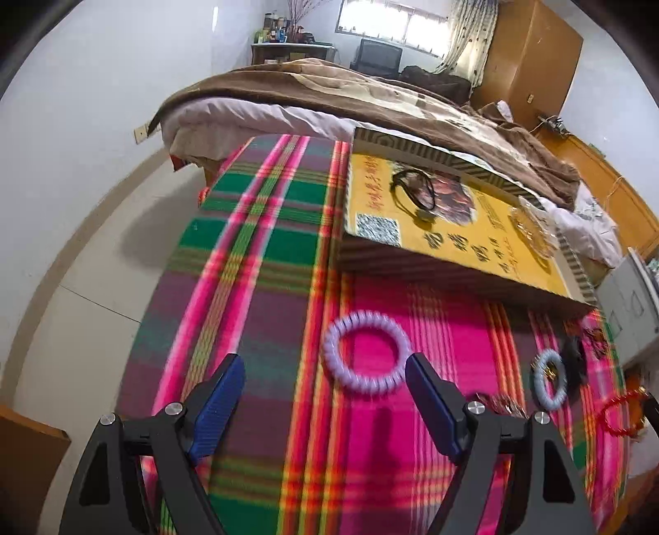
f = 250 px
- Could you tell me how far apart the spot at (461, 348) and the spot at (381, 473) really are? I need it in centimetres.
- Roughly 10.1 centimetres
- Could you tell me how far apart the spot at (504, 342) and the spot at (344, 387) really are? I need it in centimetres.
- Roughly 13.9 centimetres
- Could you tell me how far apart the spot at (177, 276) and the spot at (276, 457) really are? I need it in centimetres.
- Roughly 13.4 centimetres
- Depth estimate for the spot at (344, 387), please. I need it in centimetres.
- Roughly 13.3 centimetres
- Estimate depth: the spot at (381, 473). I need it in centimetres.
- Roughly 10.5 centimetres
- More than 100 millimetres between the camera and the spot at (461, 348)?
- Yep
